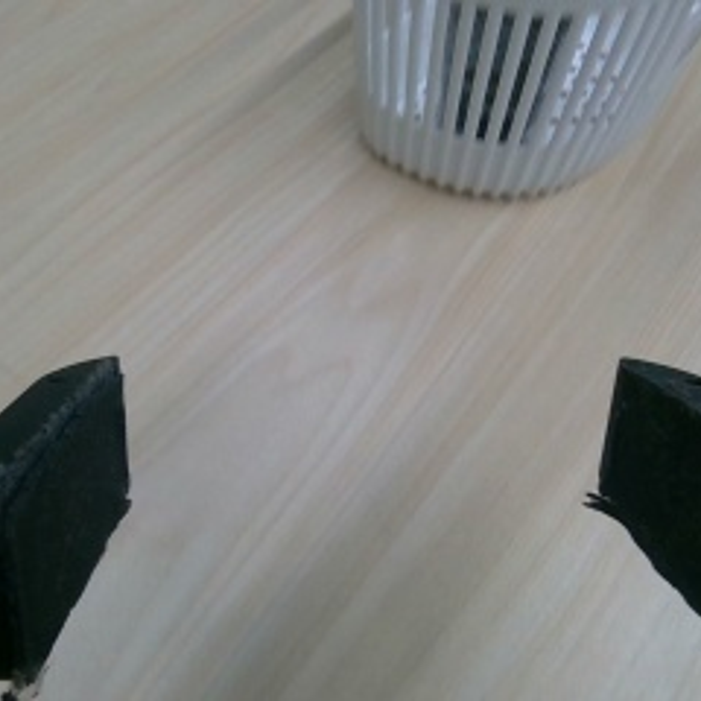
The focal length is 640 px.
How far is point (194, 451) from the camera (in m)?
0.21
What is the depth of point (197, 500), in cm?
20.0
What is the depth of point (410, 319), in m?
0.23
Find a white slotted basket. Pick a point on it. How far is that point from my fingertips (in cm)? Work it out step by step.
Where the fingertips would meet: at (363, 393), depth ≈ 11.4 cm
White slotted basket: at (512, 86), depth ≈ 20.6 cm
Forward = object depth - fingertip depth = 20.6 - 11.4 = 9.2 cm
Right of the fingertips ≈ 5.7 cm
Down from the fingertips ≈ -9.4 cm
Total distance = √(forward² + right² + down²) = √(9.2² + 5.7² + (-9.4)²) = 14.3 cm
